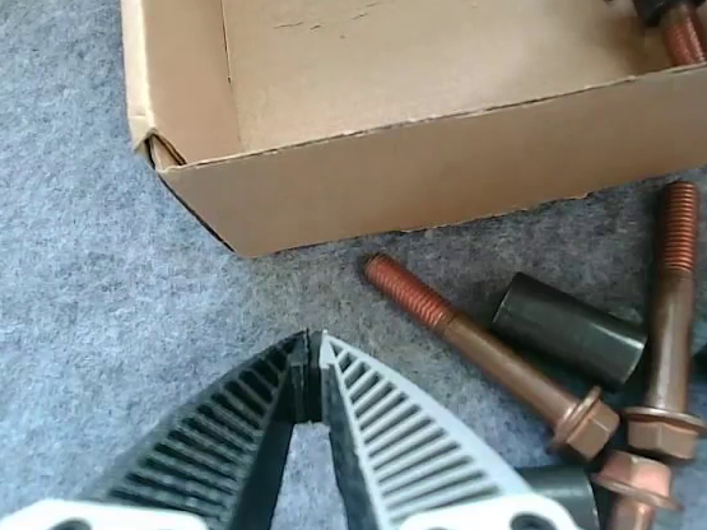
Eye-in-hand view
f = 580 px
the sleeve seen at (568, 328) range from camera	13.8 centimetres.
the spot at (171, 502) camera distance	8.1 centimetres.
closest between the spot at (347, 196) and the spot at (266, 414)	The spot at (266, 414).
